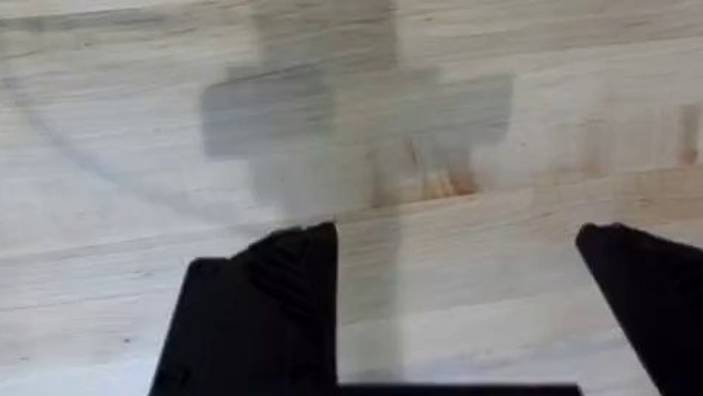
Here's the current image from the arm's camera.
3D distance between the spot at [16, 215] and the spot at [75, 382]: 13.0 centimetres
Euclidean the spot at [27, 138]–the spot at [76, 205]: 4.7 centimetres
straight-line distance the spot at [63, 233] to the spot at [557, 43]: 32.9 centimetres
